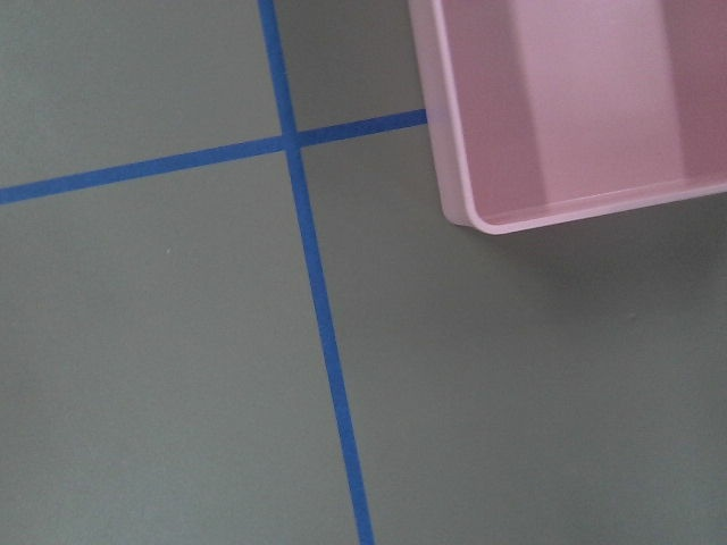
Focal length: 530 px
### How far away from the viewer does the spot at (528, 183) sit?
35.4 centimeters.

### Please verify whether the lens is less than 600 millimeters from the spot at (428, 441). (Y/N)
Y.

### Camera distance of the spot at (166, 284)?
35.0 centimeters.

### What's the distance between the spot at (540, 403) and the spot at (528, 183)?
15.1 centimeters.

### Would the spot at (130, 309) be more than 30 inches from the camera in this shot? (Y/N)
N.

